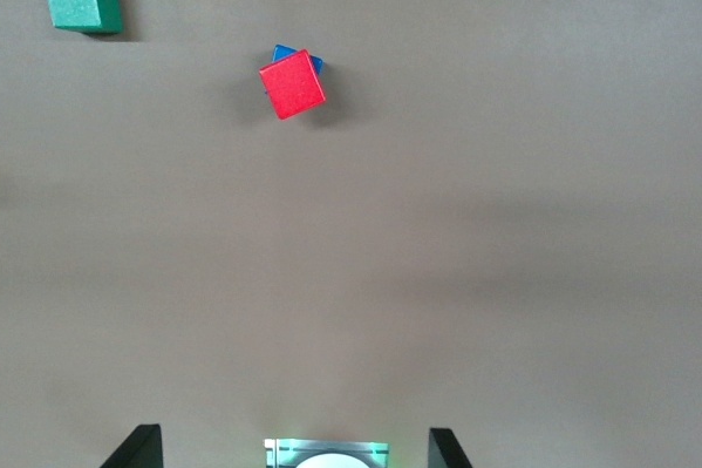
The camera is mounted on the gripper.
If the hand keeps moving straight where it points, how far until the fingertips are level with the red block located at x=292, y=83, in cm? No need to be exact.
Something like 29 centimetres.

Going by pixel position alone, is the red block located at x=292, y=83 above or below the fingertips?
The red block located at x=292, y=83 appears above the fingertips in the frame.

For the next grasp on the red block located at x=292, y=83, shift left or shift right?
That's left.

